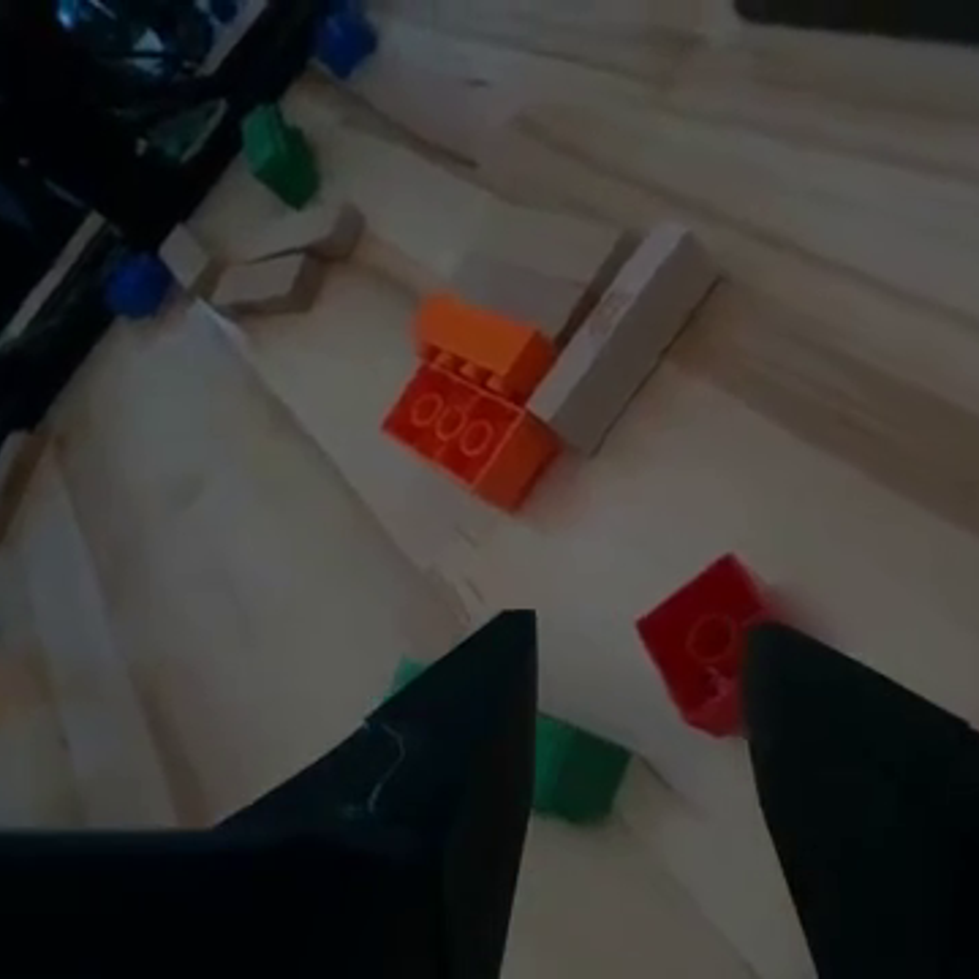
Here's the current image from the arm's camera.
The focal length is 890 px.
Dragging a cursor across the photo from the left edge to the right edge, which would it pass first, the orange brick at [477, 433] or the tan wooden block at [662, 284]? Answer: the orange brick
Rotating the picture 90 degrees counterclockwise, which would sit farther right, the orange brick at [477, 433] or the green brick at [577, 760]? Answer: the green brick
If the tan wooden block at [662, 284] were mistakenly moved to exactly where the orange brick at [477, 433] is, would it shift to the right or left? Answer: left
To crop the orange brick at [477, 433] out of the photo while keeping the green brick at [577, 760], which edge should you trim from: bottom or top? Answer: top
